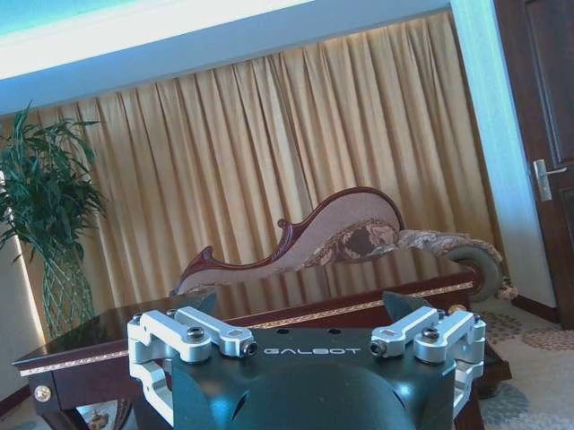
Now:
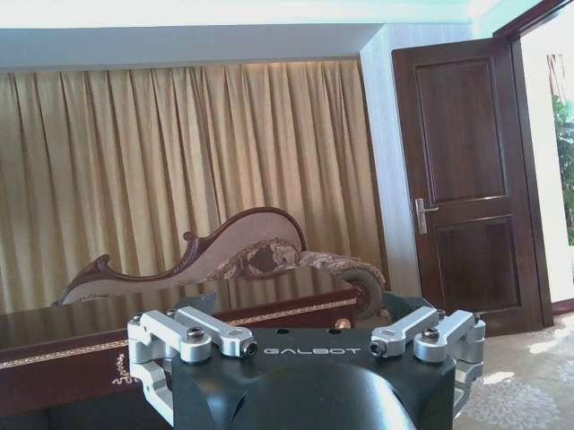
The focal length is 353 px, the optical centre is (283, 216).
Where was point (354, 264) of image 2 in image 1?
[462, 241]
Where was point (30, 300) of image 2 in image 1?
[153, 290]
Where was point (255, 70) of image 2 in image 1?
[333, 46]
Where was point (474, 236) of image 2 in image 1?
out of view
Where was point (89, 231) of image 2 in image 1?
[193, 225]
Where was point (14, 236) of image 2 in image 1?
[135, 235]
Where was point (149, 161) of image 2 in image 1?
[239, 154]
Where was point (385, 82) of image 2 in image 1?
[485, 30]
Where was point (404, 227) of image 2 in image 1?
[519, 196]
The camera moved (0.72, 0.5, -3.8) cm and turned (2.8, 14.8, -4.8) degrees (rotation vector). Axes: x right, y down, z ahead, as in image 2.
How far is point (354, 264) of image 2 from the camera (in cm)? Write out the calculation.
Match in image 1: (462, 241)
Lens distortion: small
With the camera's turn undone = (462, 241) rotated by (-2.8, -14.8, 4.8) degrees = (356, 266)
Shift in x = 356 − 354 = 2 px, too small to triangulate
Depth ≈ 171.8 cm
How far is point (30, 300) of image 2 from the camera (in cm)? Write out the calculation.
Match in image 1: (153, 290)
Lens distortion: small
With the camera's turn undone = (153, 290) rotated by (-2.8, -14.8, 4.8) degrees = (25, 304)
Shift in x = 25 − 30 = -5 px, too small to triangulate
Depth ≈ 268.7 cm
